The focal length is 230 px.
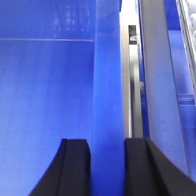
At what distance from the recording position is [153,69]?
299mm

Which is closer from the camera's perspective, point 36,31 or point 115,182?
point 115,182

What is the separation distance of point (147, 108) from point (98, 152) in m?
0.173

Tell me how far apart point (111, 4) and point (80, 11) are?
9.4 centimetres

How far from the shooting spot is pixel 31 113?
283 millimetres

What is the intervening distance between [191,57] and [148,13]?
9.5 cm

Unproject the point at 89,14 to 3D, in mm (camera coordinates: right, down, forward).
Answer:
(-11, -107, 296)

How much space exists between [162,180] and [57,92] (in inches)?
9.20

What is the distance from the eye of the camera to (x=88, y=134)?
0.313 m

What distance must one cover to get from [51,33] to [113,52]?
0.628ft

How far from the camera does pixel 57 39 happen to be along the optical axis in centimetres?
33.8

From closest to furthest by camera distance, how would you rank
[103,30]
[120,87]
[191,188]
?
[191,188], [120,87], [103,30]

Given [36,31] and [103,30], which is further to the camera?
[36,31]

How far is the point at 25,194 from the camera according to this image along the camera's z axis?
0.276 m

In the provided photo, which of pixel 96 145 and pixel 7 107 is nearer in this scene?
pixel 96 145

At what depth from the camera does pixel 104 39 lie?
0.171m

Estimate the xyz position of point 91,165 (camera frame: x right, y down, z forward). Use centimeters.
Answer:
(-0.3, 3.0, 10.6)

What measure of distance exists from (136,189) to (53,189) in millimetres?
28

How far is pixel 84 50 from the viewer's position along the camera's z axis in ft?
1.096

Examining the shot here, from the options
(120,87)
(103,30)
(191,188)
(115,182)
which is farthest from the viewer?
(103,30)

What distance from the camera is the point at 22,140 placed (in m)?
0.273

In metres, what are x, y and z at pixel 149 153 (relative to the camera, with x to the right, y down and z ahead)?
(0.022, 0.024, 0.102)

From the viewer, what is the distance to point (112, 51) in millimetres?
163
